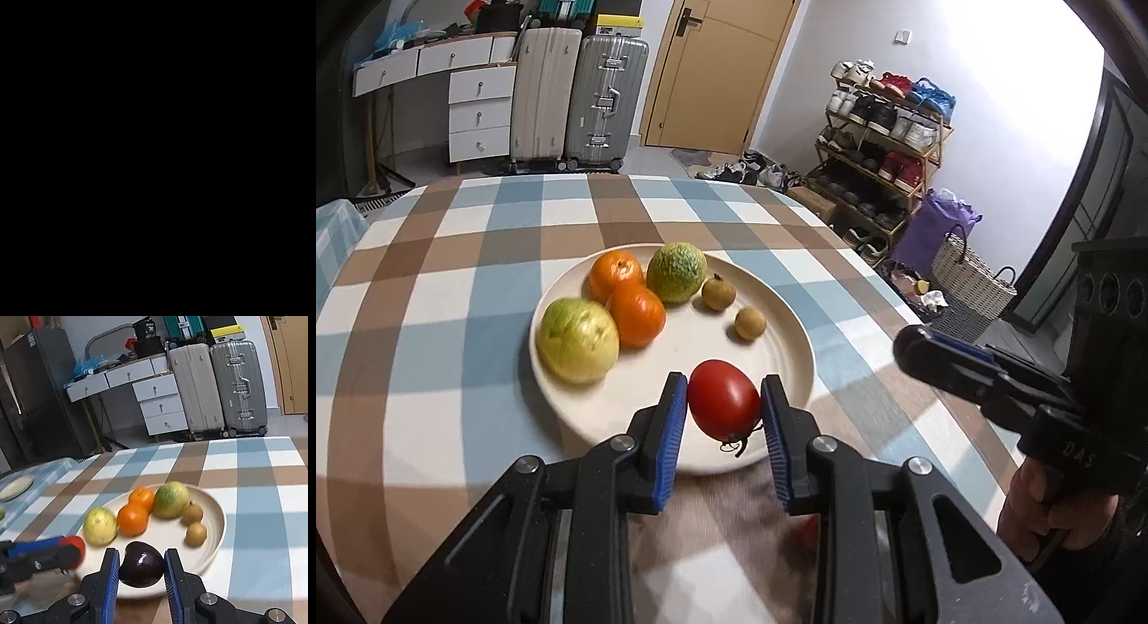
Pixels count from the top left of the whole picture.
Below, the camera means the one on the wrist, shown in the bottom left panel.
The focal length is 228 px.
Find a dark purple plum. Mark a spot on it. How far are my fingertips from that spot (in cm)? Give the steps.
Where the fingertips would meet: pixel (142, 564), depth ≈ 12.9 cm
Dark purple plum: pixel (143, 571), depth ≈ 11.4 cm
Ahead = object depth - fingertip depth = 11.4 - 12.9 = -1.5 cm
Right of the fingertips ≈ 0.0 cm
Down from the fingertips ≈ -0.1 cm
Straight-line distance = √(ahead² + right² + down²) = √((-1.5)² + 0.0² + (-0.1)²) = 1.5 cm
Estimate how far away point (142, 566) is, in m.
0.12
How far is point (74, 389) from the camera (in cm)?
175.9
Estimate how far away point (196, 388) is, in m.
1.47
